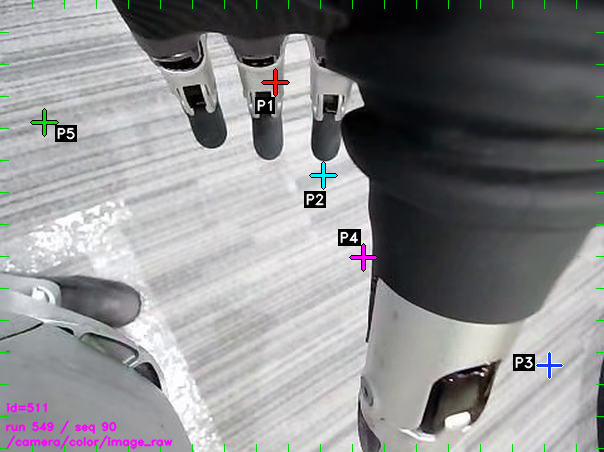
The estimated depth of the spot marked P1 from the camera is 16 centimetres.
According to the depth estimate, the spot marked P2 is 66 centimetres from the camera.
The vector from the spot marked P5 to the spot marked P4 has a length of 51 centimetres.
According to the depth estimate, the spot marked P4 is 68 centimetres from the camera.
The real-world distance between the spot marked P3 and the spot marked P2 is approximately 69 centimetres.
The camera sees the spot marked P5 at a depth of 50 centimetres.
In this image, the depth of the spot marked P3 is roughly 85 centimetres.
